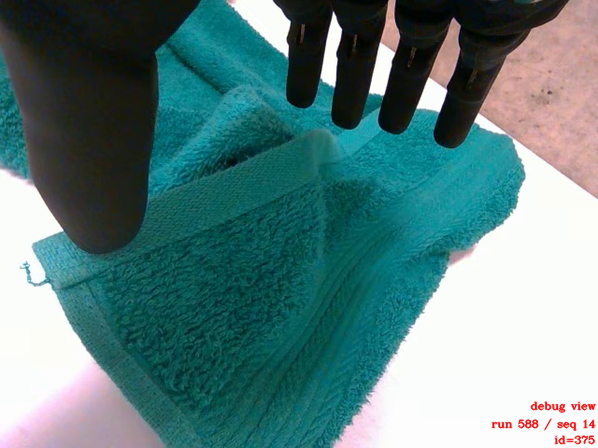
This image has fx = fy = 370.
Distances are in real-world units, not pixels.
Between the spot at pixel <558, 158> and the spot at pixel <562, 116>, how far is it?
63 mm
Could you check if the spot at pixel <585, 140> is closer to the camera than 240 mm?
no
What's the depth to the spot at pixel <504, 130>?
596 mm
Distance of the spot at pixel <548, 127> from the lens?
551 mm
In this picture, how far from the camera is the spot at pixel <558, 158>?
556 mm
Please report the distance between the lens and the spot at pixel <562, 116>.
535 mm
